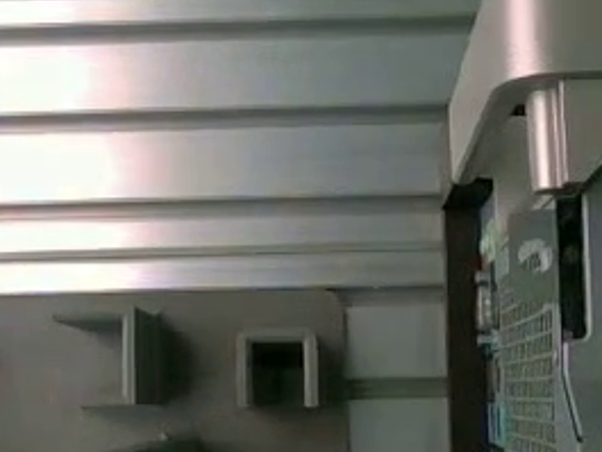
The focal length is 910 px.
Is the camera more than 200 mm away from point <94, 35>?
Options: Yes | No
Yes
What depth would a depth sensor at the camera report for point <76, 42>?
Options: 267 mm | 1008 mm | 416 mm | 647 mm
416 mm
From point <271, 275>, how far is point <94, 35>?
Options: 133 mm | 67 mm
133 mm
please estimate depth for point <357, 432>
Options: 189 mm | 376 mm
376 mm
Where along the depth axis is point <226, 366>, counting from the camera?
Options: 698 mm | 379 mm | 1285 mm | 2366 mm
379 mm
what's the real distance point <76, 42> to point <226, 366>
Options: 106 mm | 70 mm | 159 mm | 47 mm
159 mm
